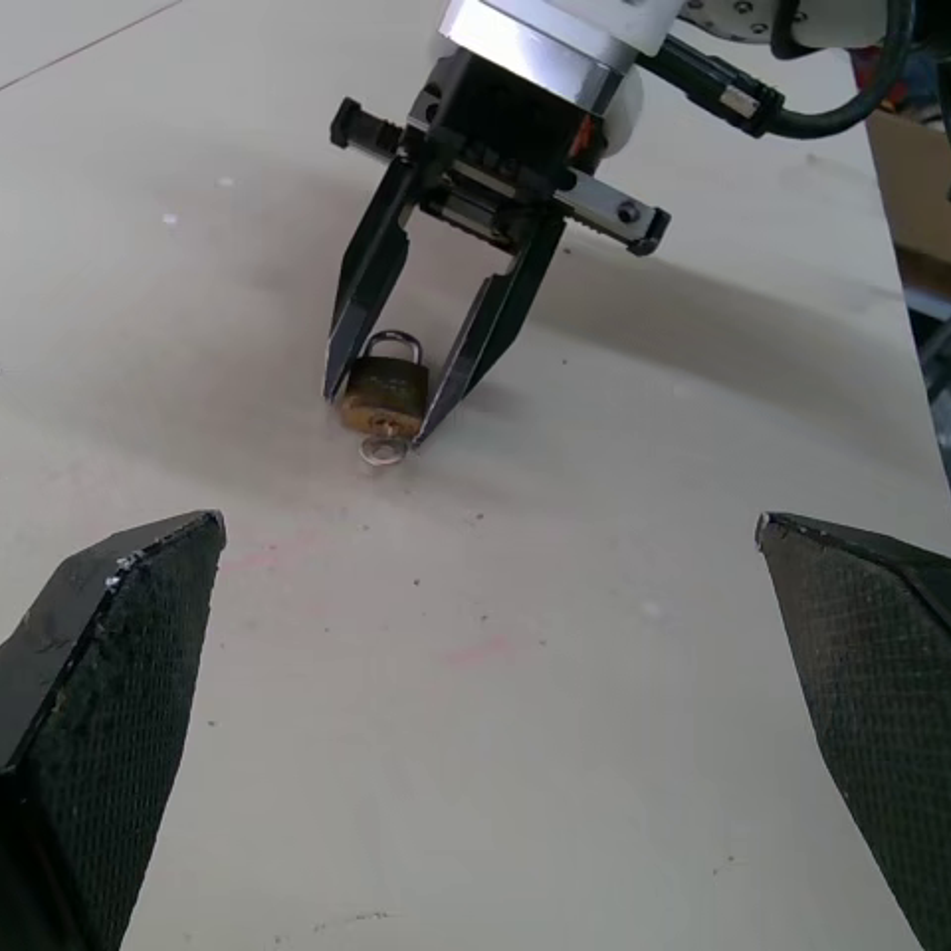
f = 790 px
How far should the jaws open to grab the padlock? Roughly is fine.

Around 1 inch

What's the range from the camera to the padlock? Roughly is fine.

Around 9 inches

